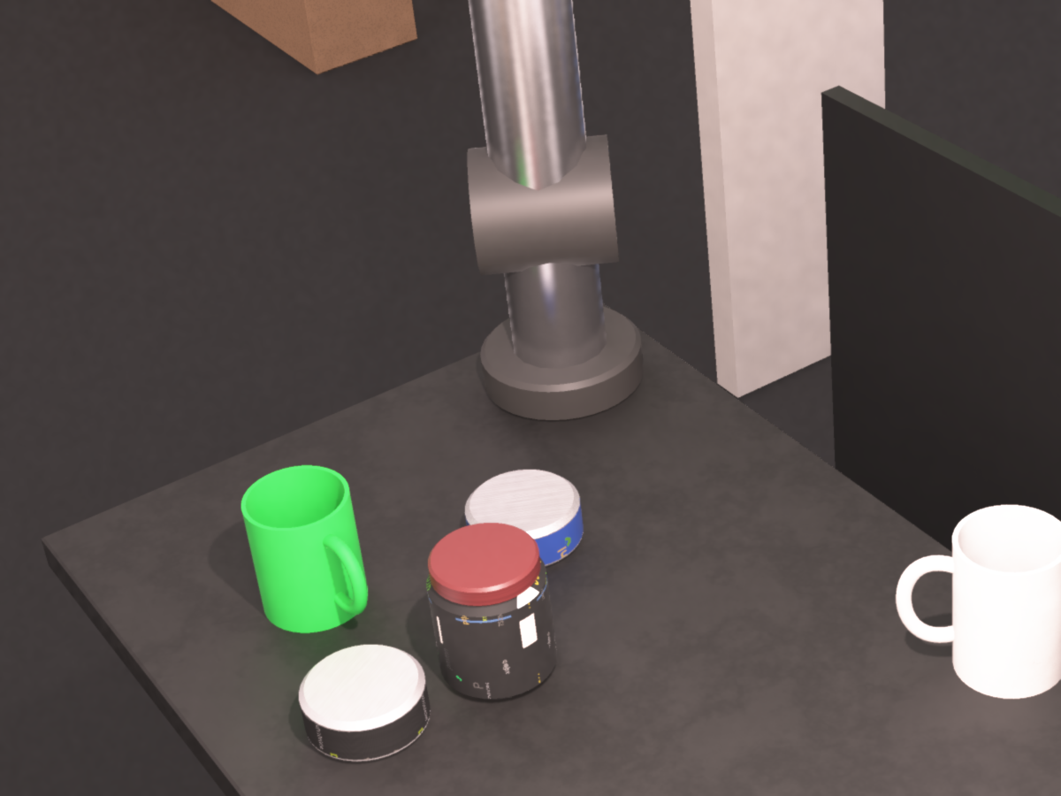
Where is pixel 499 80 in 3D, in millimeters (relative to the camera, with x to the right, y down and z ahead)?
(-23, -235, 1651)

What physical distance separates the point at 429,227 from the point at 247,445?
653mm

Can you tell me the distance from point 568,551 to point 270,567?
0.219 metres

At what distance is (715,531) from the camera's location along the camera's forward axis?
1.637 m

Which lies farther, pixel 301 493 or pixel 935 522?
pixel 935 522

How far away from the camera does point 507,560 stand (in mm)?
1476

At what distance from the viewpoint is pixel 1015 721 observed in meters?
1.438

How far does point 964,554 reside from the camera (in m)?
1.463

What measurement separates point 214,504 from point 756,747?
1.665ft

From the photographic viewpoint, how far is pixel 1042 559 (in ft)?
4.813

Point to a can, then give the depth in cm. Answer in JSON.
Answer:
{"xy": [364, 702], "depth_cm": 146.8}

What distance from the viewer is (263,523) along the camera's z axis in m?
1.605

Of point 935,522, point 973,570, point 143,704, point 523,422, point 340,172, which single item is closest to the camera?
point 973,570

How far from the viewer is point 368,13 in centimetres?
432.8

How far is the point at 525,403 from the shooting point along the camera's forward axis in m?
1.771

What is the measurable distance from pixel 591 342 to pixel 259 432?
5.273ft

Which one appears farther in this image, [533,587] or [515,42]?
[515,42]

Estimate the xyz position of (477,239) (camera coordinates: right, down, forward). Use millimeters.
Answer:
(-40, -121, 1697)
